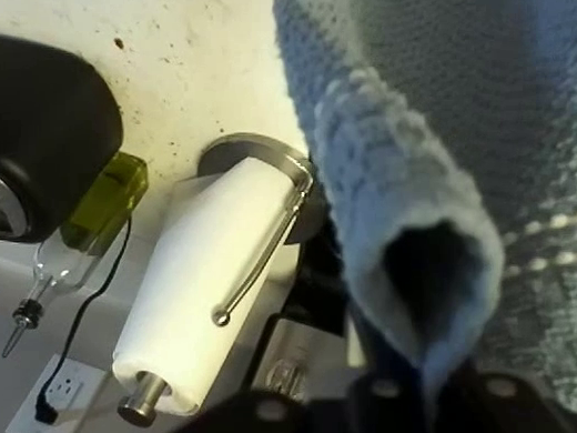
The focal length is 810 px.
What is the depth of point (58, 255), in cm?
96.9
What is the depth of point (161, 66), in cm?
89.2
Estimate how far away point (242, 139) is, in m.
0.925
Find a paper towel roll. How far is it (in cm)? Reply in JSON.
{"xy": [175, 345], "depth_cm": 80.5}
